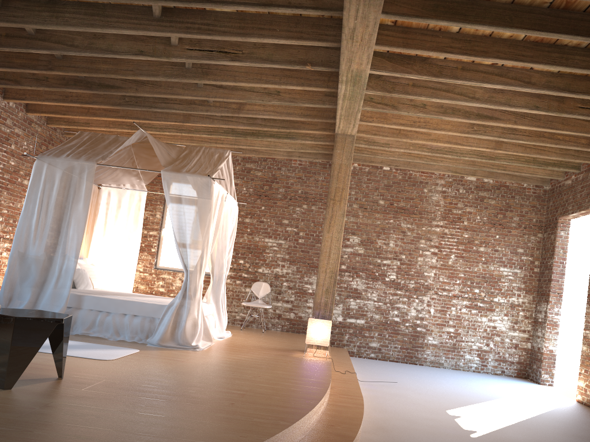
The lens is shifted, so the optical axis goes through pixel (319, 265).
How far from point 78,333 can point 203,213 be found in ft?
6.73

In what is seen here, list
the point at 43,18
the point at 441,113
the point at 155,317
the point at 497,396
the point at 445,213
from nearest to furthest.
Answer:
1. the point at 43,18
2. the point at 155,317
3. the point at 441,113
4. the point at 497,396
5. the point at 445,213

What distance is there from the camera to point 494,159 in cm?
854

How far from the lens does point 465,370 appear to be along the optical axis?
961cm

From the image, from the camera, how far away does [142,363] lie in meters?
4.86

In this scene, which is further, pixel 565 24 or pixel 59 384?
pixel 565 24

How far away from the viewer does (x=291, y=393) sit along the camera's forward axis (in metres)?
4.33

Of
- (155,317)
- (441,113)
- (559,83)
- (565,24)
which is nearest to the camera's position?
(565,24)

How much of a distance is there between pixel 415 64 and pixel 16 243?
5139mm

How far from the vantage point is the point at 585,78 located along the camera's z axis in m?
5.62

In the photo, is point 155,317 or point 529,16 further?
point 155,317

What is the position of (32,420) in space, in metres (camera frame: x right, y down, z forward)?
(-1.60, 0.87, 2.83)

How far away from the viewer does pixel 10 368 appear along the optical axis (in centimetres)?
338

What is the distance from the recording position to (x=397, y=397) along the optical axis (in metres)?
6.31

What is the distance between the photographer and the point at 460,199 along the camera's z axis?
9755 millimetres

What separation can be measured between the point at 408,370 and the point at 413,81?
4836 millimetres

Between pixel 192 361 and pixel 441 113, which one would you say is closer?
pixel 192 361

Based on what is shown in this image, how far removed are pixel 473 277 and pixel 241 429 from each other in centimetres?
743

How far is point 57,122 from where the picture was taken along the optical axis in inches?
340

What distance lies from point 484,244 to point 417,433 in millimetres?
5790

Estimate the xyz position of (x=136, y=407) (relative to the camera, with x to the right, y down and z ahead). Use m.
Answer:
(-1.21, 0.94, 3.35)

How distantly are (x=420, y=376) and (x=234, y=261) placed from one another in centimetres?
406

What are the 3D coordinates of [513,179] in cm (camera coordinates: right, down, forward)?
(367, -164, 971)
